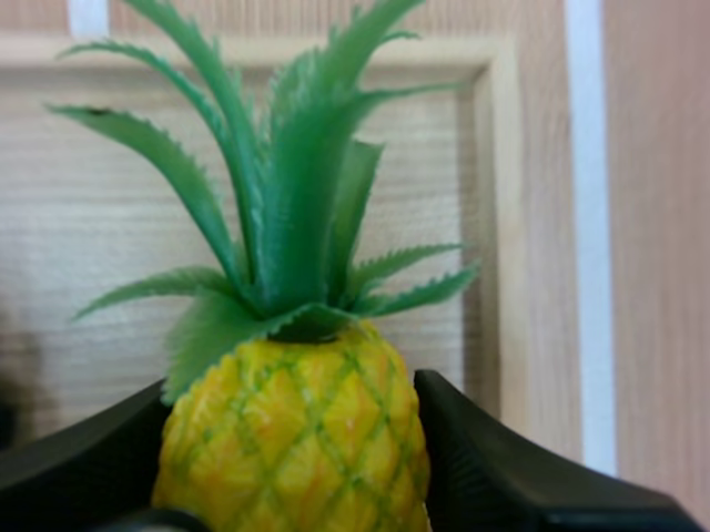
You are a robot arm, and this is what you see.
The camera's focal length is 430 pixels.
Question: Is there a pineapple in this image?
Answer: yes

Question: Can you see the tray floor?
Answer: yes

